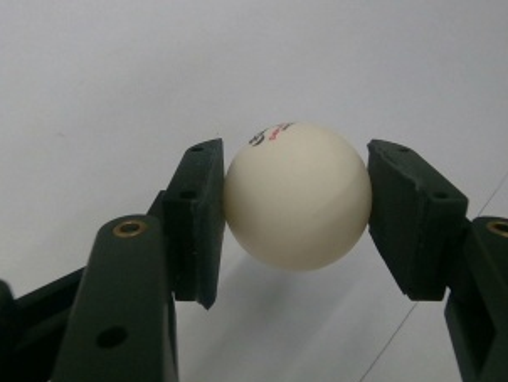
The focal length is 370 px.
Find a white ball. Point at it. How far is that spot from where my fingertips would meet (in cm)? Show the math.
Where the fingertips would meet: at (288, 186), depth ~ 10.8 cm
White ball: at (298, 185), depth ~ 9.2 cm
Forward = object depth - fingertip depth = 9.2 - 10.8 = -1.6 cm
Right of the fingertips ~ 0.2 cm
Down from the fingertips ~ 0.1 cm
Straight-line distance = sqrt(forward**2 + right**2 + down**2) = sqrt((-1.6)**2 + 0.2**2 + 0.1**2) = 1.6 cm
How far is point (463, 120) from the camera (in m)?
0.191
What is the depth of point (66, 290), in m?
0.075
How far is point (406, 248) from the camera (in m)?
0.089
